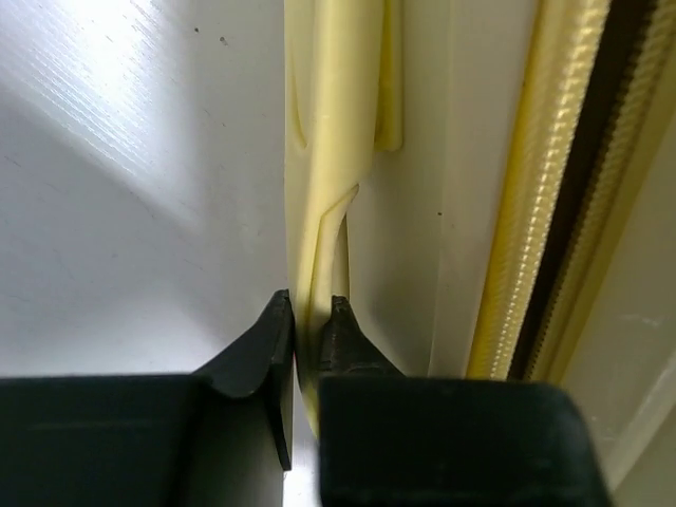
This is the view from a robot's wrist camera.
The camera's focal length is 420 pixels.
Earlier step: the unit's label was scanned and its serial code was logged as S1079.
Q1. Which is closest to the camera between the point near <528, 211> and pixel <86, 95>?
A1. the point near <528, 211>

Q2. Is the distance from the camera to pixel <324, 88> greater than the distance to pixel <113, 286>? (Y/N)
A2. N

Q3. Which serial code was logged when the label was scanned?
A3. S1079

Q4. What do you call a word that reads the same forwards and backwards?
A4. A palindrome

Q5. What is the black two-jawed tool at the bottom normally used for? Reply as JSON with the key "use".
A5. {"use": "gripping and holding objects"}

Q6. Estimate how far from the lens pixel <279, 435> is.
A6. about 7.4 centimetres

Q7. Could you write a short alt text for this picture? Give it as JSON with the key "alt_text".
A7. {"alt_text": "Close-up of black gripper jaws closed on a pale yellow plastic piece beside a smooth grey-white surface"}

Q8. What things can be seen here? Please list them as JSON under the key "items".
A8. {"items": ["black gripper jaws", "pale yellow plastic piece", "textured yellow strips", "smooth grey-white surface", "off-white panels"]}

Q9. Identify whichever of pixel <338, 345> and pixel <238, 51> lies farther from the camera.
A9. pixel <238, 51>

